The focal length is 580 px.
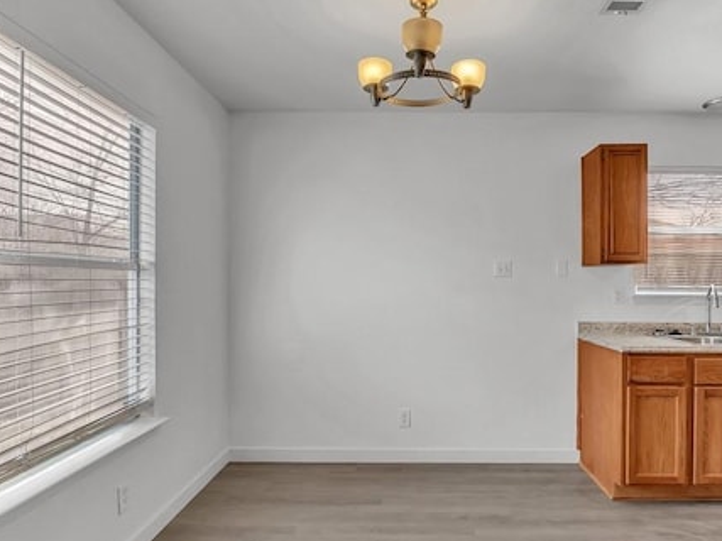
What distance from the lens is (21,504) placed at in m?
1.92

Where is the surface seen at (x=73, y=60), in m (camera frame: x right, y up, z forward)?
(-1.15, 0.84, 2.44)

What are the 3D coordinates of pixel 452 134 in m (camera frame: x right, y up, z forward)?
(0.69, 1.01, 4.33)

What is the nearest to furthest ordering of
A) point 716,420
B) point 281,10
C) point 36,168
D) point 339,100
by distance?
point 36,168 < point 281,10 < point 716,420 < point 339,100

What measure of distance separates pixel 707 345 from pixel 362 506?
232 cm

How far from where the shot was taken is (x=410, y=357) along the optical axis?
14.0ft

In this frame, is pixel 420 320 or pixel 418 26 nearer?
pixel 418 26

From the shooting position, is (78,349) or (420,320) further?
(420,320)

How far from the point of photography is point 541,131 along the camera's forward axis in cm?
429

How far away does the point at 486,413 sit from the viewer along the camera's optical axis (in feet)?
13.8

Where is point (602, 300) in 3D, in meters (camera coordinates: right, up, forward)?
(1.82, -0.22, 4.21)

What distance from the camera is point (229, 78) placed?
3.72m

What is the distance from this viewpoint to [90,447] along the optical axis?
2535 mm

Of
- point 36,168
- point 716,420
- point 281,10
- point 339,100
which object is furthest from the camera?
point 339,100

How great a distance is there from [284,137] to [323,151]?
308mm

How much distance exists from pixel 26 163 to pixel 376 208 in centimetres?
255

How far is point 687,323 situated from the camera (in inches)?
162

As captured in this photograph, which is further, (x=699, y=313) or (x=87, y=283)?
(x=699, y=313)

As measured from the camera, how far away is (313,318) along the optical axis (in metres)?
4.35

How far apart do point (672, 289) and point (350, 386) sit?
2.51m

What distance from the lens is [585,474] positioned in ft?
12.8

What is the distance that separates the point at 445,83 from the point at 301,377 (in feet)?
7.59

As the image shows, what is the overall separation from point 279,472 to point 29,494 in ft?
7.36
